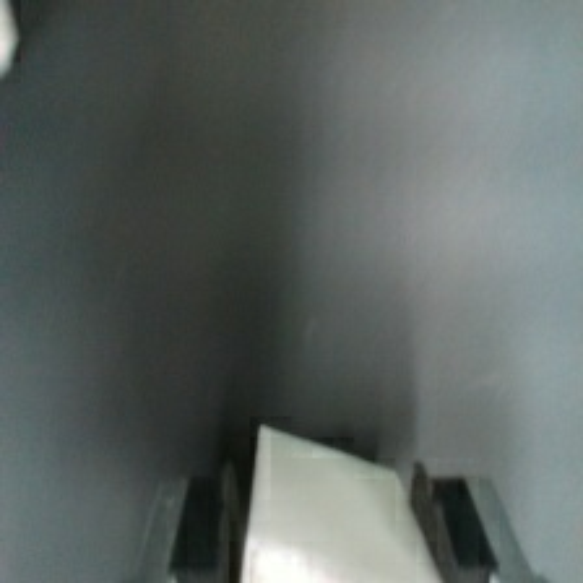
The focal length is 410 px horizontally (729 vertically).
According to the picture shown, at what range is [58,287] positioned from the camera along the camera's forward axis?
0.265 ft

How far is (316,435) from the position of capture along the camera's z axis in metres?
0.09

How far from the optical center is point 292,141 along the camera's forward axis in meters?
0.09

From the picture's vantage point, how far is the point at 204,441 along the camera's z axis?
0.285 ft

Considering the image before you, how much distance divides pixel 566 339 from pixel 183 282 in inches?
3.44

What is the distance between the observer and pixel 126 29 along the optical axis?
0.08m

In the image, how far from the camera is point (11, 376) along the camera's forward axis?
81mm

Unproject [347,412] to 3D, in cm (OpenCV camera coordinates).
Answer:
(1.1, 1.6, 9.1)

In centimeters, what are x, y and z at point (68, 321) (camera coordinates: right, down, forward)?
(-4.5, 0.4, 8.1)

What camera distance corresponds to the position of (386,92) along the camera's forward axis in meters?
0.09

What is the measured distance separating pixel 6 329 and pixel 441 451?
9.2 cm

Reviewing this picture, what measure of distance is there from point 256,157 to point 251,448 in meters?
0.04

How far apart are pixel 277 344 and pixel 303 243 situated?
0.01 m

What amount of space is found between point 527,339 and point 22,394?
0.11m

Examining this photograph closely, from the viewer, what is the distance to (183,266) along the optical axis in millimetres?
84

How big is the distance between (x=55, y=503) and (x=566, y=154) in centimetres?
11.8

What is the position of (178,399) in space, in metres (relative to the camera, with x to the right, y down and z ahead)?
(-0.024, 0.013, 0.086)

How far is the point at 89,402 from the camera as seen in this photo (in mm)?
83
